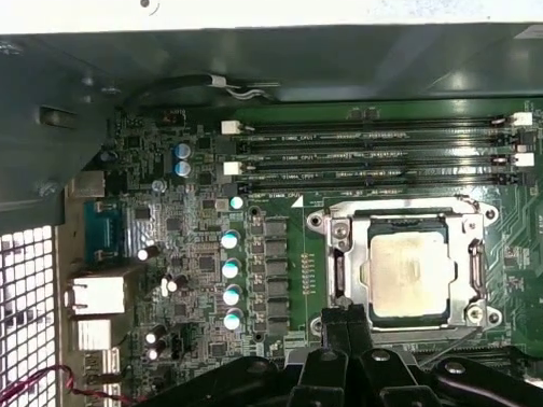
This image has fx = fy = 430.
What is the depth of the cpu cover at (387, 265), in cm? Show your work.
True span ≈ 8.1 cm
Edge pixels: (327, 269), (482, 261)
Span in pixels = √((482 − 327)² + (269 − 261)²) = 155 px
Distance = focal length × true span / span in pixels = 430 × 8.1 / 155 = 22.5 cm
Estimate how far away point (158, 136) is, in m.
0.225
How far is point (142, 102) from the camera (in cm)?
20.3
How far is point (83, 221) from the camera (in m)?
0.208
